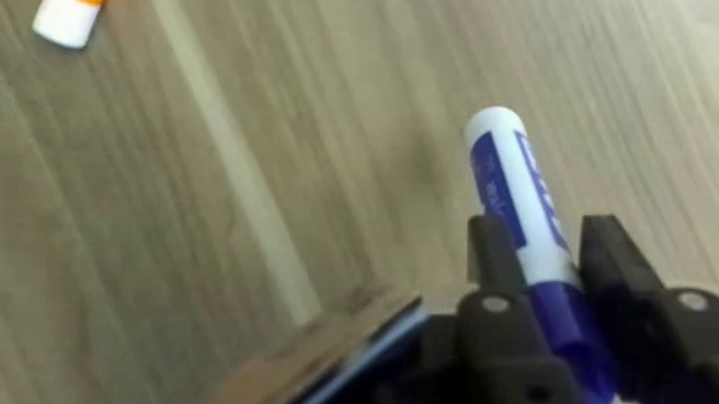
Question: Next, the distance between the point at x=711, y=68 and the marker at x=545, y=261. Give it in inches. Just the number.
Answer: 6.4

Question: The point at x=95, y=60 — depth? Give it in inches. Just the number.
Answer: 12.2

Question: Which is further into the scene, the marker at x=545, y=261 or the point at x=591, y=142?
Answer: point at x=591, y=142

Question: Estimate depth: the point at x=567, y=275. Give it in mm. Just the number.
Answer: 160

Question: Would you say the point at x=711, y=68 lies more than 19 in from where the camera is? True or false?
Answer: false

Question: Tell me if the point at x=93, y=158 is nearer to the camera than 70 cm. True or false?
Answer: true

